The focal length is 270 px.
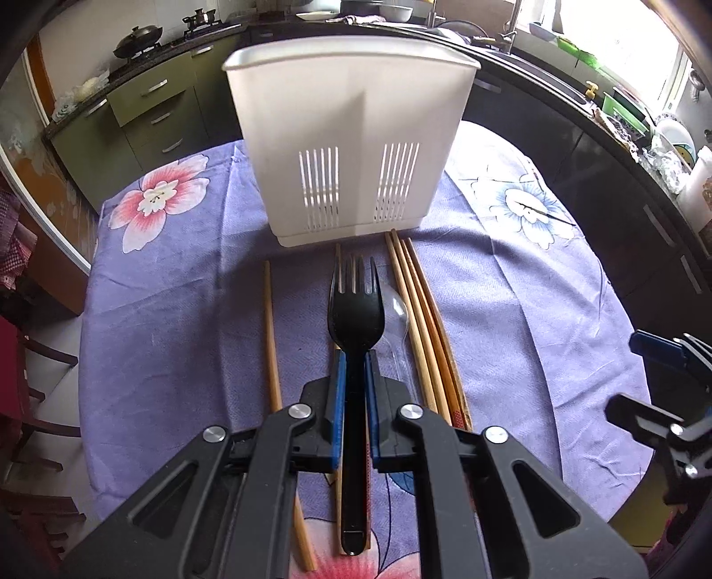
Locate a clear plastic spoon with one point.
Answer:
(397,312)

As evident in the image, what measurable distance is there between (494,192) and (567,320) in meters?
0.171

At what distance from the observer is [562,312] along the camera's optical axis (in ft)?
0.695

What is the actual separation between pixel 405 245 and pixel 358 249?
0.042 m

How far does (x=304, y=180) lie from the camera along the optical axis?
0.169 metres

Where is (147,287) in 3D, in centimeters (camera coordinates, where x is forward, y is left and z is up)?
(21.0, 19.9, 0.4)

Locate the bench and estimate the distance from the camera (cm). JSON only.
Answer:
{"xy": [178, 312], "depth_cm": 20.0}

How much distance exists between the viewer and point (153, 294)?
0.676 feet

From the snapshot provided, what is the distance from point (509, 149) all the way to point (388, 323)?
1.175ft

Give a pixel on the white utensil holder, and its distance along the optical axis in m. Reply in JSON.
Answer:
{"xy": [352, 147], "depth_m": 0.152}

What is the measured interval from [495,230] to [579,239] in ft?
0.474

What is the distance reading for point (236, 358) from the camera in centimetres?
18.5

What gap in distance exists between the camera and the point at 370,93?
119 millimetres

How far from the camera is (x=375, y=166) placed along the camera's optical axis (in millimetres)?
170

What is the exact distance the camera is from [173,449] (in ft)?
0.483

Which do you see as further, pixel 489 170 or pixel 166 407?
pixel 489 170

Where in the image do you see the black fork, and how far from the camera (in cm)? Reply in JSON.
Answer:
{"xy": [355, 307], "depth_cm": 13.5}

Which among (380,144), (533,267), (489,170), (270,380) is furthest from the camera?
(489,170)

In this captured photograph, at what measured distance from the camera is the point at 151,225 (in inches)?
9.72

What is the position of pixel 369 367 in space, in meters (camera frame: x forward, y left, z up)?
(0.109, -0.006, -0.031)

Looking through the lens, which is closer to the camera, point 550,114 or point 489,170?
point 489,170
